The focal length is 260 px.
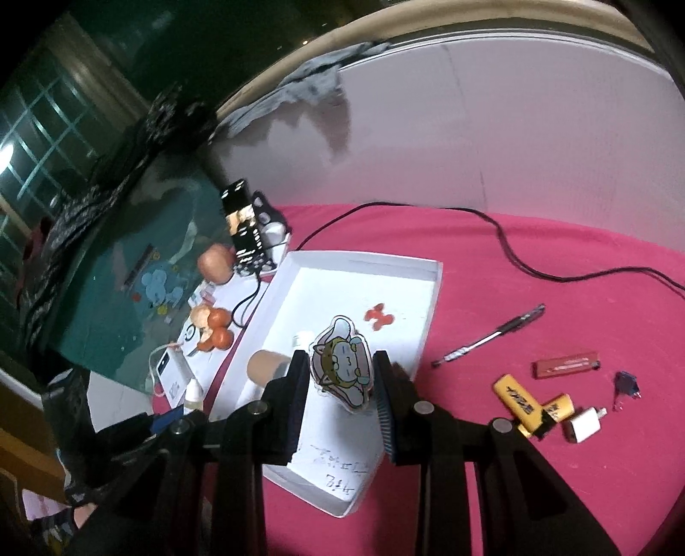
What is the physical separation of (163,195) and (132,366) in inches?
15.77

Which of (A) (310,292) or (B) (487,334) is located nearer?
(B) (487,334)

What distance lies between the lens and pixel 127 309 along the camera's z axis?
43.3 cm

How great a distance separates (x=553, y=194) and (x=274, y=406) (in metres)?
0.375

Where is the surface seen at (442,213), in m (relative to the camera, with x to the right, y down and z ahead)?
(0.156, -0.116, 0.372)

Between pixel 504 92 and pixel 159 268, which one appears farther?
pixel 159 268

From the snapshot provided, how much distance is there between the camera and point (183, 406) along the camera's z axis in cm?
21.3

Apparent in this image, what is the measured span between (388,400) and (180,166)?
63.5 cm

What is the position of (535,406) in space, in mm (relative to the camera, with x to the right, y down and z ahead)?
(180, 108, 175)

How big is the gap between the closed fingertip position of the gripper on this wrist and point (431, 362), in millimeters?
177

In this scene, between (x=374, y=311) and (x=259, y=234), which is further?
(x=259, y=234)

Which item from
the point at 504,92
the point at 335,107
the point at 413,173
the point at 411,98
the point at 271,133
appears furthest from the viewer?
the point at 271,133

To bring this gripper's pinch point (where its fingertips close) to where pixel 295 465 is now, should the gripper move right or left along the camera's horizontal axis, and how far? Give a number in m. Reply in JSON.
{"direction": "left", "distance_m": 0.058}

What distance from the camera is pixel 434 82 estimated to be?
0.698 ft

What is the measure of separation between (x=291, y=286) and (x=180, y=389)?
0.285 m

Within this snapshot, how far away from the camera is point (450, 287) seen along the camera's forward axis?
1.013ft

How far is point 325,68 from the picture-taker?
0.824 feet

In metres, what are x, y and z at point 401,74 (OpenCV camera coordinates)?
(0.070, -0.245, 0.222)

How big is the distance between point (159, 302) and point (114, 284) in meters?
0.118

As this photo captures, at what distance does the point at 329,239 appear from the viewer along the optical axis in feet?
1.520

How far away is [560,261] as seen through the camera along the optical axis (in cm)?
24.2

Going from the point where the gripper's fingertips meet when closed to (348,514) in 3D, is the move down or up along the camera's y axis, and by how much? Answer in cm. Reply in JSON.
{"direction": "down", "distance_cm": 18.7}

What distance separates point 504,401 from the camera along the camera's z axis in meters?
0.204

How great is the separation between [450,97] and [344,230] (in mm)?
287

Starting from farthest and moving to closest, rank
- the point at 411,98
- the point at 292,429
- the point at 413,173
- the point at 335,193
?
the point at 335,193
the point at 413,173
the point at 411,98
the point at 292,429

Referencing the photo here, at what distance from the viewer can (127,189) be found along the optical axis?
35.0cm

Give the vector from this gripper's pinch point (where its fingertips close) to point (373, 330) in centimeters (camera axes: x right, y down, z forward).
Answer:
(4.1, 1.7, 19.8)
